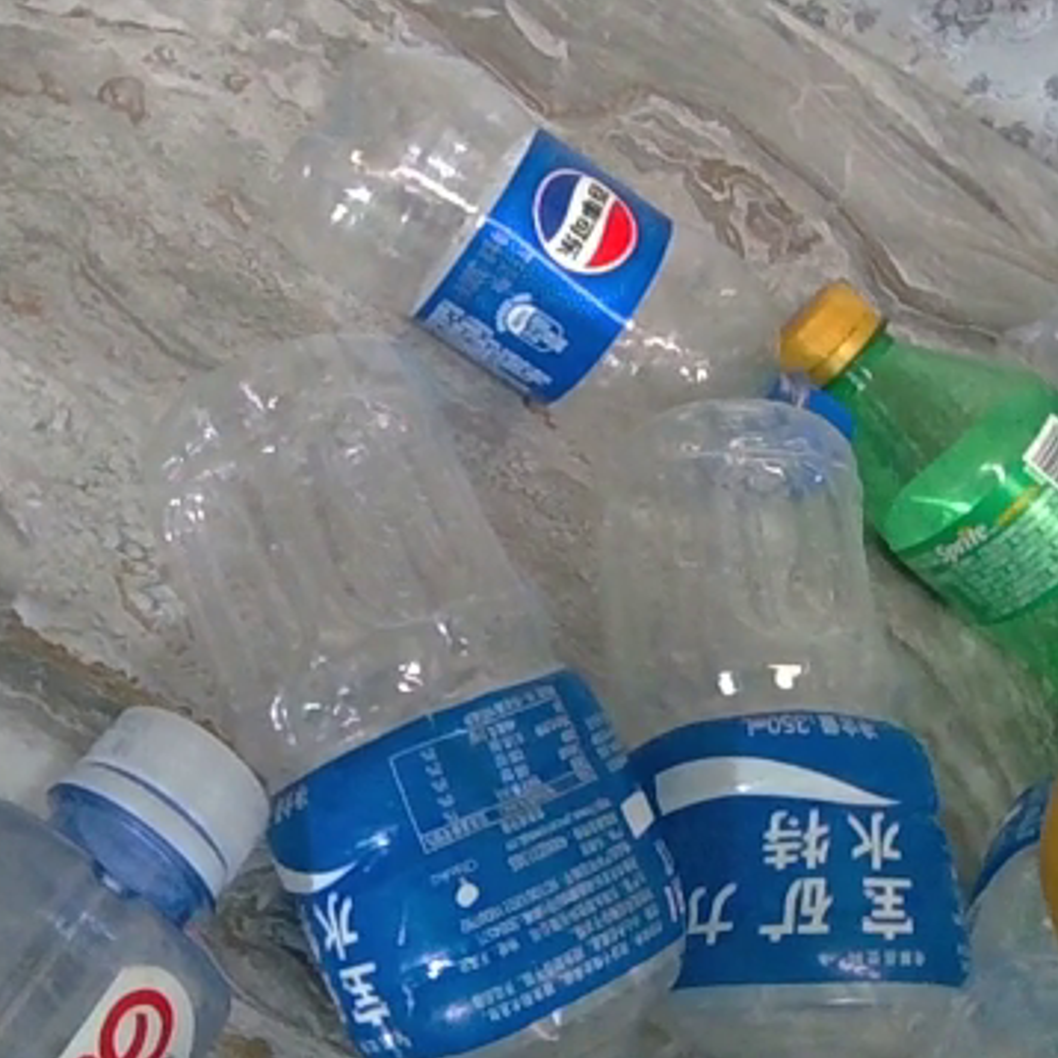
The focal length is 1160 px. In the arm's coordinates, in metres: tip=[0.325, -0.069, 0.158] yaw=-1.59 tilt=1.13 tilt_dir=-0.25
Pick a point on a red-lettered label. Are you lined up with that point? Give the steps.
Red-lettered label: pixel (134, 1047)
Spot straight below the gripper: (173, 994)
Offset right in the picture: about -0.004 m
Offset up in the picture: about -0.007 m
Picture right, in the arm's axes = (cos(yaw), sin(yaw)) = (cos(-1.59), sin(-1.59)) = (-0.019, -1.000)
Picture up, in the arm's axes = (-sin(yaw), cos(yaw)) = (1.000, -0.019)
Move = offset right * picture right + offset up * picture up = -0.004 * (-0.019, -1.000) + (-0.007) * (1.000, -0.019) = (-0.007, 0.004) m
New position = tip + move = (0.325, -0.069) + (-0.007, 0.004) = (0.318, -0.065) m
Distance to move = sqrt((-0.007)^2 + 0.004^2) = 0.008 m
Lined up (within 0.02 m)? 0.008 < 0.02, so yes
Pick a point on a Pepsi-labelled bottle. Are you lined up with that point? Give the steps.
Pepsi-labelled bottle: pixel (474, 870)
Spot straight below the gripper: (173, 994)
Offset right in the picture: about 0.042 m
Offset up in the picture: about 0.018 m
Picture right, in the arm's axes = (cos(yaw), sin(yaw)) = (cos(-1.59), sin(-1.59)) = (-0.019, -1.000)
Picture up, in the arm's axes = (-sin(yaw), cos(yaw)) = (1.000, -0.019)
Move = offset right * picture right + offset up * picture up = 0.042 * (-0.019, -1.000) + 0.018 * (1.000, -0.019) = (0.017, -0.042) m
New position = tip + move = (0.325, -0.069) + (0.017, -0.042) = (0.342, -0.111) m
Distance to move = sqrt(0.017^2 + (-0.042)^2) = 0.045 m
Lined up (within 0.02 m)? 0.045 >= 0.02, so no
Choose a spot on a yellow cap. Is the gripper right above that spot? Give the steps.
Yellow cap: pixel (834, 323)
Spot straight below the gripper: (173, 994)
Offset right in the picture: about 0.156 m
Offset up in the picture: about 0.173 m
Picture right, in the arm's axes = (cos(yaw), sin(yaw)) = (cos(-1.59), sin(-1.59)) = (-0.019, -1.000)
Picture up, in the arm's axes = (-sin(yaw), cos(yaw)) = (1.000, -0.019)
Move = offset right * picture right + offset up * picture up = 0.156 * (-0.019, -1.000) + 0.173 * (1.000, -0.019) = (0.170, -0.159) m
New position = tip + move = (0.325, -0.069) + (0.170, -0.159) = (0.495, -0.228) m
Distance to move = sqrt(0.170^2 + (-0.159)^2) = 0.233 m
Lined up (within 0.02 m)? 0.233 >= 0.02, so no
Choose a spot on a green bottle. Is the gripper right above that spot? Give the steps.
Green bottle: pixel (1006, 500)
Spot straight below the gripper: (173, 994)
Offset right in the picture: about 0.195 m
Offset up in the picture: about 0.125 m
Picture right, in the arm's axes = (cos(yaw), sin(yaw)) = (cos(-1.59), sin(-1.59)) = (-0.019, -1.000)
Picture up, in the arm's axes = (-sin(yaw), cos(yaw)) = (1.000, -0.019)
Move = offset right * picture right + offset up * picture up = 0.195 * (-0.019, -1.000) + 0.125 * (1.000, -0.019) = (0.121, -0.197) m
New position = tip + move = (0.325, -0.069) + (0.121, -0.197) = (0.446, -0.266) m
Distance to move = sqrt(0.121^2 + (-0.197)^2) = 0.231 m
Lined up (within 0.02 m)? 0.231 >= 0.02, so no
